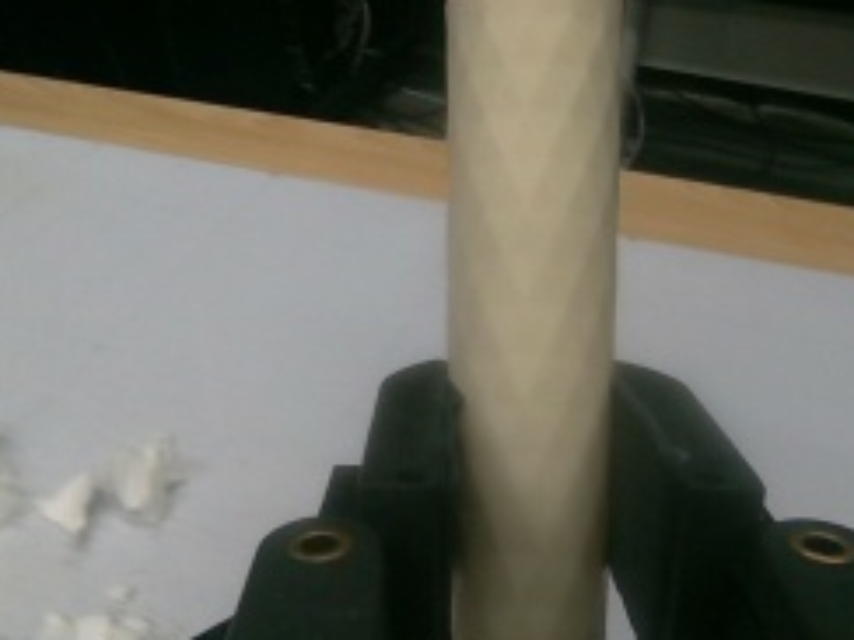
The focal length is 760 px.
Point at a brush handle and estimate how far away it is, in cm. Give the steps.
Location: (530, 389)
Endpoints: (463, 405), (607, 405)
Size in the image = 607 - 463 = 144 px
Physical size ~ 1.8 cm
Depth = focal length * physical size / size in the image = 760 * 1.8 / 144 = 9.5 cm
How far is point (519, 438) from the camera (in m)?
0.09
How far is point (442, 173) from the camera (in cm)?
44.9
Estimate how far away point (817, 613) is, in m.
0.06
